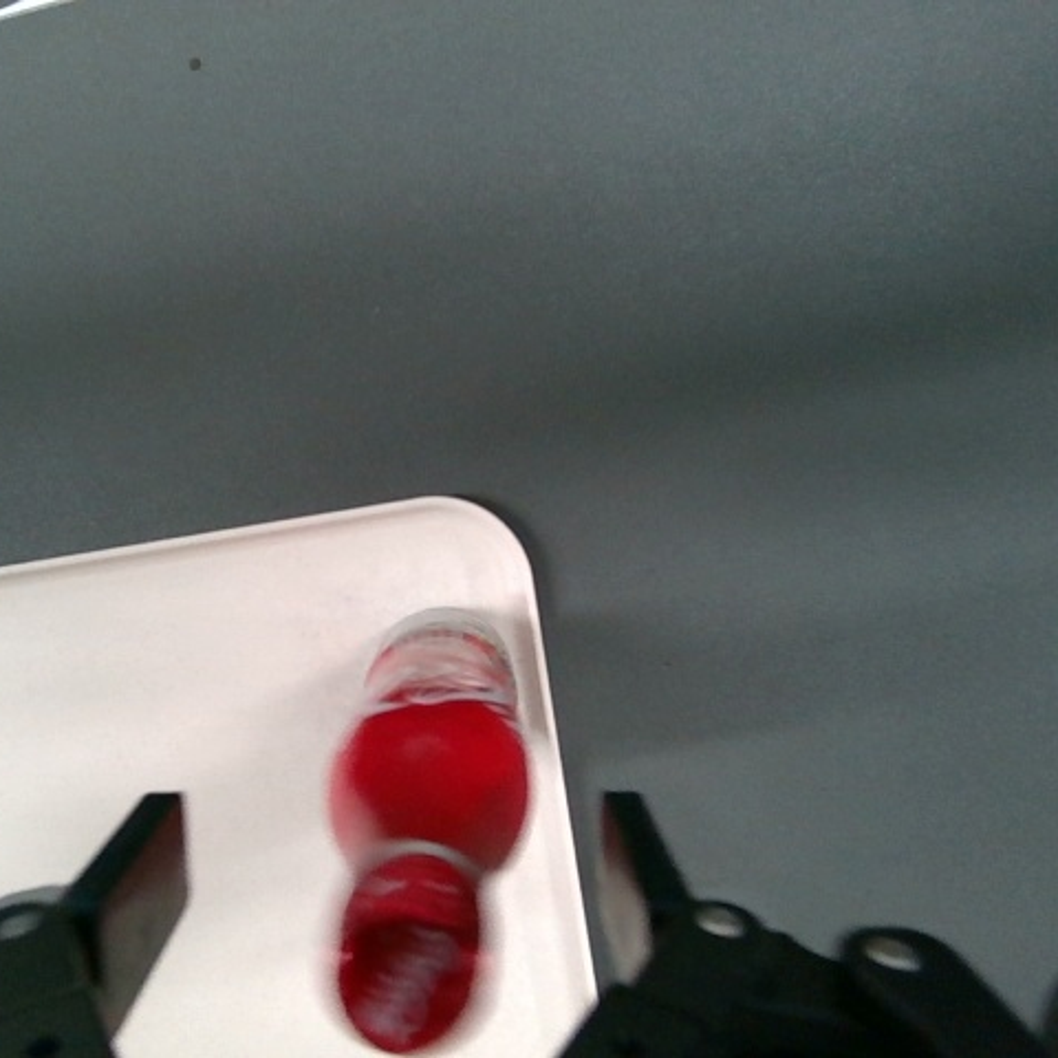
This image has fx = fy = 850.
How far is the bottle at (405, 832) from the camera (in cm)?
17.2
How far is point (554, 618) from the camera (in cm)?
31.1
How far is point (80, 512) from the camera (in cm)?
31.4
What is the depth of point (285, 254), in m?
0.305
